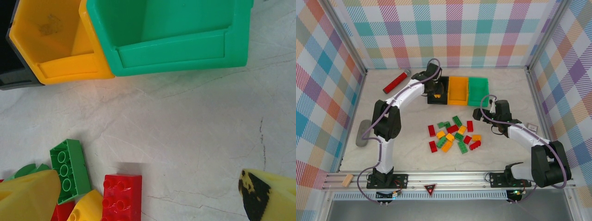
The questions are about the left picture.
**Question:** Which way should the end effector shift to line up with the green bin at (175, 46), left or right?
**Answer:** right

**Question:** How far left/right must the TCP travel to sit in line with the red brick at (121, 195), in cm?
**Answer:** 2.4 centimeters to the left

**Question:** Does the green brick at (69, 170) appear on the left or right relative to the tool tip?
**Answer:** left

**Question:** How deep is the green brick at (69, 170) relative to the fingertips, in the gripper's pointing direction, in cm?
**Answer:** 8.1 centimeters

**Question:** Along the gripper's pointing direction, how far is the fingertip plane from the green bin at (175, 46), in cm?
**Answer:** 8.6 centimeters

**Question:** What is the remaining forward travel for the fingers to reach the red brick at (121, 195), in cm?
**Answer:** 4.5 centimeters

